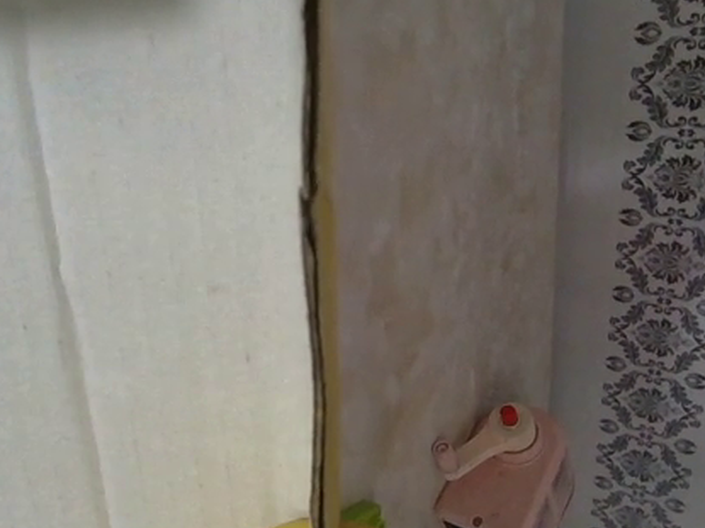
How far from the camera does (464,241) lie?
14.14 inches

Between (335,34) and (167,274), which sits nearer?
(167,274)

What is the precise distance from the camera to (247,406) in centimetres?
23.5

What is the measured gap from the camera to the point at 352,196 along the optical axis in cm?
26.9

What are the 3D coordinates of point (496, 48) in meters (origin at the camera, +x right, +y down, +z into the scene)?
(0.073, -0.110, 0.352)

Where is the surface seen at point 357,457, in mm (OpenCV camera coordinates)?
(2, 89, 304)

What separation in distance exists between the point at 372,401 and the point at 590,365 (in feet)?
0.933

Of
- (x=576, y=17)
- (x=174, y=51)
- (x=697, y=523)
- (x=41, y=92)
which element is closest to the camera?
(x=41, y=92)

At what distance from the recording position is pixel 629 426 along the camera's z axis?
1.743 feet

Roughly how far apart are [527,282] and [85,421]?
32.9 centimetres

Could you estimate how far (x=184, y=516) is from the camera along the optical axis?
217 millimetres

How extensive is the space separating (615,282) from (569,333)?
57mm

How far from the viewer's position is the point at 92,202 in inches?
6.78

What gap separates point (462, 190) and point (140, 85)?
203 millimetres

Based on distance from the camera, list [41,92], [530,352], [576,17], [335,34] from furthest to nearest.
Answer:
[530,352] > [576,17] > [335,34] > [41,92]

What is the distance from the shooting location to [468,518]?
37.3cm

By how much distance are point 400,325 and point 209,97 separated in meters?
0.155

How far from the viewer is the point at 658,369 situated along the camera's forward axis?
501 millimetres

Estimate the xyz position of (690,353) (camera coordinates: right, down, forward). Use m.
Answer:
(0.240, 0.065, 0.483)

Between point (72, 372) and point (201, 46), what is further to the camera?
point (201, 46)

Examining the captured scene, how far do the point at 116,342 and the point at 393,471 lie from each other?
0.195 metres

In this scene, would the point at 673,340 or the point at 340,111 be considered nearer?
the point at 340,111

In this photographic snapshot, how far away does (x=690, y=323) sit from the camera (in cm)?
47.5
